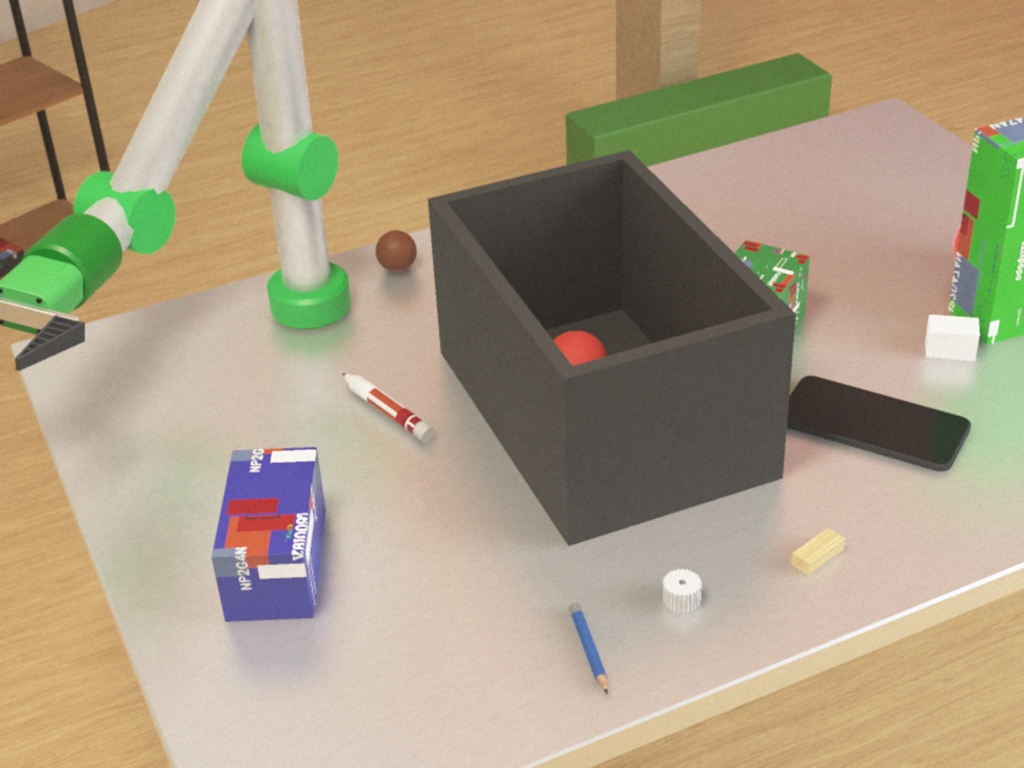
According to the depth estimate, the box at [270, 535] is 1.21 meters from the camera.
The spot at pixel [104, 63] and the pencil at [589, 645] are 2.87 meters apart.
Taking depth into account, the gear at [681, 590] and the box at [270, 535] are 0.32 meters apart.
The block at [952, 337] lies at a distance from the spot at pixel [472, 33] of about 2.48 meters.
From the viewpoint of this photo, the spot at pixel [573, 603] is 1.23 meters away.
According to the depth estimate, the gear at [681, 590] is 1.22 meters from the camera.
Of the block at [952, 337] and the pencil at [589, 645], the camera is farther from the block.
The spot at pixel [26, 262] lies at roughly 1.31 meters from the camera.
